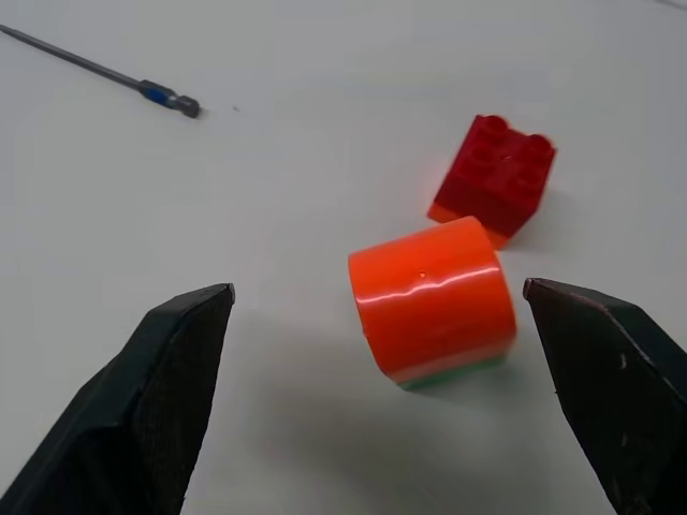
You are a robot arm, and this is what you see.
[request] Between the spot at pixel (471, 176) and the spot at pixel (207, 310), what's closest to the camera?
a) the spot at pixel (207, 310)
b) the spot at pixel (471, 176)
[reply] a
[request] Compare the spot at pixel (525, 253) with the spot at pixel (627, 315): which one is closer to the camera?
a) the spot at pixel (627, 315)
b) the spot at pixel (525, 253)
[reply] a
[request] How distant is the spot at pixel (627, 315) from the spot at pixel (207, 310)?
a) 1.3 in
b) 2.0 in
c) 3.0 in
[reply] c
[request] camera to the spot at pixel (442, 420) distance pls
a) 2.5 in
b) 4.7 in
[reply] b
[request] From where this photo was taken, how far away is the spot at pixel (384, 274)?
a) 8.2 in
b) 11.8 in
c) 5.7 in
d) 4.0 in
[reply] d
[request] If you measured straight from the spot at pixel (471, 176) to the spot at pixel (311, 486) with a ruler, what would you get?
a) 3.9 in
b) 5.9 in
c) 2.6 in
[reply] a
[request] Estimate how far from the lens the spot at pixel (311, 486) is.
a) 7.6 in
b) 4.0 in
[reply] b
